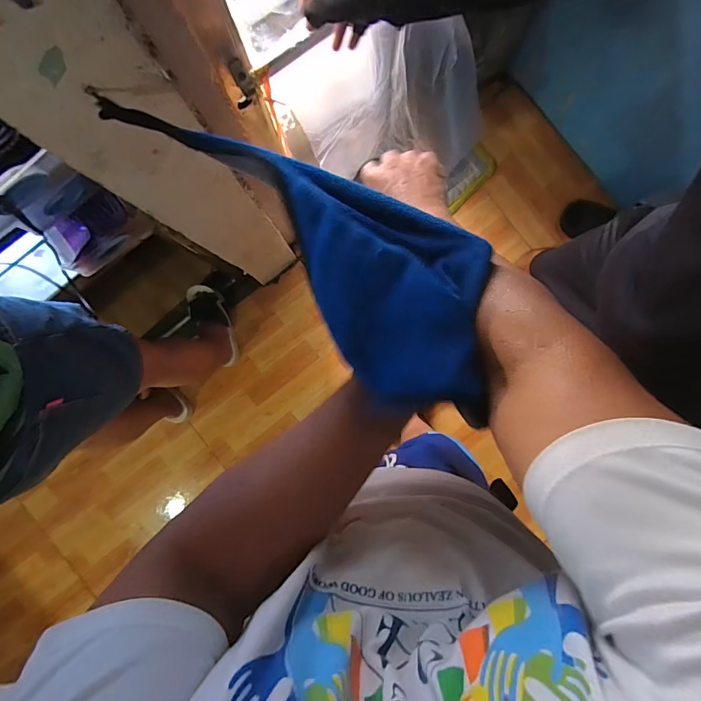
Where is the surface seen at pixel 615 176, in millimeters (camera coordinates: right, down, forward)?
(815, -538, 1227)

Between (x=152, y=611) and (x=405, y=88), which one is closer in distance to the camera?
(x=152, y=611)

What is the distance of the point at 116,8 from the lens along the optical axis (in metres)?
0.319

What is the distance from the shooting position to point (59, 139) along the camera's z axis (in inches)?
14.69

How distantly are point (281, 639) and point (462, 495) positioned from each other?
19.5 cm

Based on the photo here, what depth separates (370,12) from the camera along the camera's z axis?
470 millimetres

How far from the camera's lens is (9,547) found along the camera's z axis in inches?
53.27

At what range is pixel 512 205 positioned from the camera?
133.5 centimetres

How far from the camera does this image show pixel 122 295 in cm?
130.8

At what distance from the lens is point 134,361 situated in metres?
0.647

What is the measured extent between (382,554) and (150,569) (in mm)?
162

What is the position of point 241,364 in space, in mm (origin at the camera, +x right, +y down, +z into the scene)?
(-367, 46, 1339)

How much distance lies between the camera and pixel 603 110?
116.4 cm

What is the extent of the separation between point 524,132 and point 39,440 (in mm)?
1568

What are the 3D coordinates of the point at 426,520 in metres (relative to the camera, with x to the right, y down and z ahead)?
(0.063, 0.142, 0.332)

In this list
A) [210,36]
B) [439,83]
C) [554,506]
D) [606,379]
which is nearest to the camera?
[554,506]

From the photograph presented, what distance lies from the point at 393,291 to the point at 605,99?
130.8 cm

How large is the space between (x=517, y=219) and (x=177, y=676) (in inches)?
56.30

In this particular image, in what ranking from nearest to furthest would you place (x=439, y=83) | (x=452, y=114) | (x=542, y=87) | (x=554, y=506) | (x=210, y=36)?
(x=554, y=506) → (x=210, y=36) → (x=439, y=83) → (x=452, y=114) → (x=542, y=87)

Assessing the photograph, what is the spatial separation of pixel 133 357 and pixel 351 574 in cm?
52.3

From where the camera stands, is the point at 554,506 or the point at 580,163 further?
the point at 580,163

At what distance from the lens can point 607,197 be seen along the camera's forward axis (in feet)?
4.170

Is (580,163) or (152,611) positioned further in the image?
(580,163)
